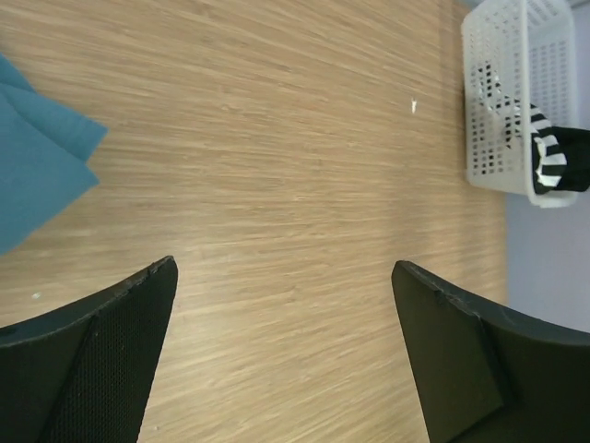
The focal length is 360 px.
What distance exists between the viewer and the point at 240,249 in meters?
0.33

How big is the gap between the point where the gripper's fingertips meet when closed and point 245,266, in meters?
0.19

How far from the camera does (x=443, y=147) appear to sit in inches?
21.60

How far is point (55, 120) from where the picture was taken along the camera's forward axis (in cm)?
21.5

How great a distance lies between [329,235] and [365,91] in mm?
183

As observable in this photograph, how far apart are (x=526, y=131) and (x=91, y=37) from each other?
1.692 ft

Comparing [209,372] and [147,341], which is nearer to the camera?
[147,341]

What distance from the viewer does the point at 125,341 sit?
0.10 meters

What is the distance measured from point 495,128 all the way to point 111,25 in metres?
0.51

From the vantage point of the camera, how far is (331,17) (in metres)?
0.40

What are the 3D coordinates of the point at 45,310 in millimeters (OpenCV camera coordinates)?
(-164, 57, 234)

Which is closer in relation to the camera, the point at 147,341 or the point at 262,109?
the point at 147,341

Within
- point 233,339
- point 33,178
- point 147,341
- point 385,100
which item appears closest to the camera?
point 147,341

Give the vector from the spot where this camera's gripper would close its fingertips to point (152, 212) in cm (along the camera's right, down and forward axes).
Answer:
(-10.7, -2.7, 12.9)

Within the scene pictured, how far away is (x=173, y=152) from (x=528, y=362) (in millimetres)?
276

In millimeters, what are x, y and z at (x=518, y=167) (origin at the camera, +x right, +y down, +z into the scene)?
(312, -79, 503)

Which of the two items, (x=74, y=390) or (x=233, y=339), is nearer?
(x=74, y=390)

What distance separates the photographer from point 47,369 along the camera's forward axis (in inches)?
2.71

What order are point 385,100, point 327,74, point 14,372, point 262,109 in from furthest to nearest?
point 385,100, point 327,74, point 262,109, point 14,372

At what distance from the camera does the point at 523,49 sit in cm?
48.8

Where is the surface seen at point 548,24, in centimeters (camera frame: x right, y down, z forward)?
(45.5, -35.9, 64.6)

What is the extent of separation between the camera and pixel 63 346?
73 mm

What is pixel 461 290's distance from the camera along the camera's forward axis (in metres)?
0.11

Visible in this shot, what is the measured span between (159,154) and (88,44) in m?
0.09

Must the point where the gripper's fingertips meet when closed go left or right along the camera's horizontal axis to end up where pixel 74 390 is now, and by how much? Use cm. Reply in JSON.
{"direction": "left", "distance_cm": 4.4}

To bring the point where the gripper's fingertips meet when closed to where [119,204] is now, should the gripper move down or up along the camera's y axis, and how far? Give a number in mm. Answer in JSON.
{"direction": "up", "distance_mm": 32}

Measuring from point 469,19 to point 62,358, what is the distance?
686mm
